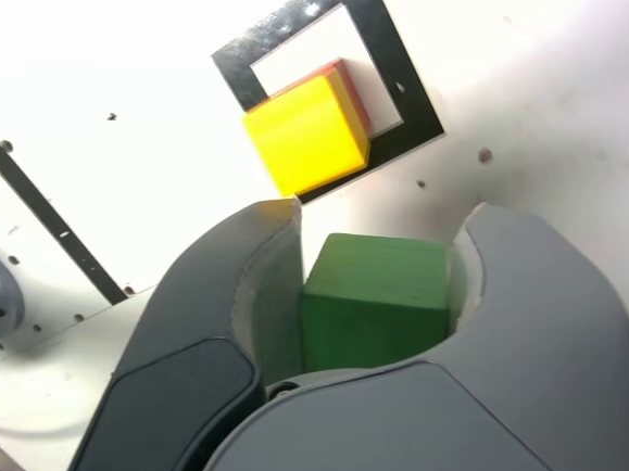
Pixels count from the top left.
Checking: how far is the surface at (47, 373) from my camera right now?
39.5 centimetres, roughly.
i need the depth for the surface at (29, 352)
About 38.6 centimetres from the camera.
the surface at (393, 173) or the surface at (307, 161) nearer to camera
The closer one is the surface at (307, 161).
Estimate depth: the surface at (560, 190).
It's about 24.9 centimetres away.
